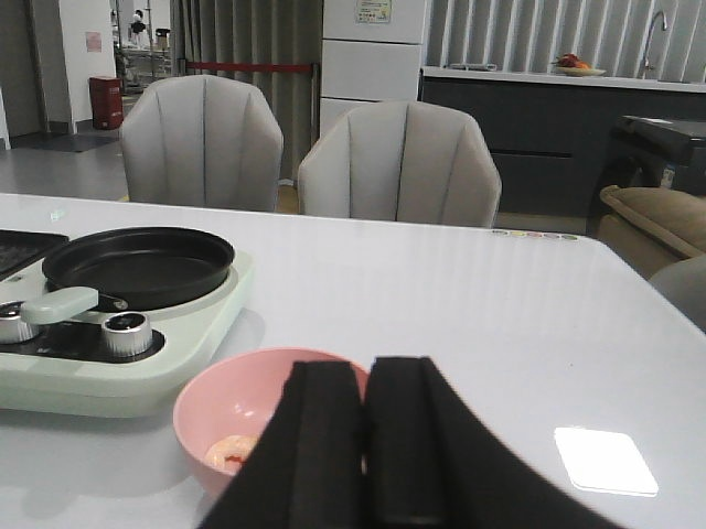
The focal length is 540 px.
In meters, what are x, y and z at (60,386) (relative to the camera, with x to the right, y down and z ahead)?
(-0.191, 0.089, 0.361)

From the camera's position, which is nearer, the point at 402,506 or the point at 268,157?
the point at 402,506

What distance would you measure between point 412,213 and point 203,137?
814 millimetres

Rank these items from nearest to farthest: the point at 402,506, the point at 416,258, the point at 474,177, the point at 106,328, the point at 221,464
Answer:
the point at 402,506 < the point at 221,464 < the point at 106,328 < the point at 416,258 < the point at 474,177

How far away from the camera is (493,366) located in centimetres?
50.9

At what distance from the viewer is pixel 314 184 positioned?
1289 millimetres

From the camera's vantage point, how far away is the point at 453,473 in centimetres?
7.6

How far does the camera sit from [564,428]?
431mm

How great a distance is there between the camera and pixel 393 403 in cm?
9.8

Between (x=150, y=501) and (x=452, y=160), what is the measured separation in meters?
1.092

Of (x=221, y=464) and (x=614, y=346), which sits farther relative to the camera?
(x=614, y=346)

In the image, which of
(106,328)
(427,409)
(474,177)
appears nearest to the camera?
(427,409)

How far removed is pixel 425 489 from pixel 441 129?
1299mm

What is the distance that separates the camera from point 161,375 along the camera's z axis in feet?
1.200

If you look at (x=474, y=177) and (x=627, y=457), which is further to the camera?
(x=474, y=177)

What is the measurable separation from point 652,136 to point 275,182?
1273mm

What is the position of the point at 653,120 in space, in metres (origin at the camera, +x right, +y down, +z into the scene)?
(1.081, -0.468, 1.952)

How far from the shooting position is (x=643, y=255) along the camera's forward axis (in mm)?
1423

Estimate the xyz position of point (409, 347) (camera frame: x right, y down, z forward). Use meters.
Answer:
(0.058, 0.094, 0.531)

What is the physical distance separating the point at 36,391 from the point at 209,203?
150.7 cm

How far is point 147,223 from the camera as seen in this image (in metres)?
0.837

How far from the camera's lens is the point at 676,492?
37.2 cm

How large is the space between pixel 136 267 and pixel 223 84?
4.482ft
